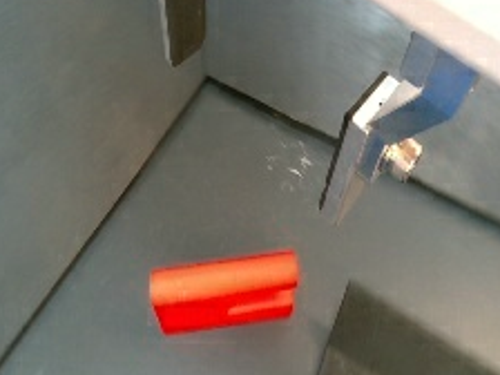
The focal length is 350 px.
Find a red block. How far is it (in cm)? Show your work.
Location: (260, 286)
Endpoints: (153, 303), (297, 282)
Size in the image = sqrt((297 - 153)^2 + (303 - 282)^2) = 146 px
Real size: about 9.8 cm
Depth = focal length * real size / size in the image = 350 * 9.8 / 146 = 23.5 cm
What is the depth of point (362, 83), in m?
0.336
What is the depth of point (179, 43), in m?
0.171
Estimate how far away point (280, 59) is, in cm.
36.5
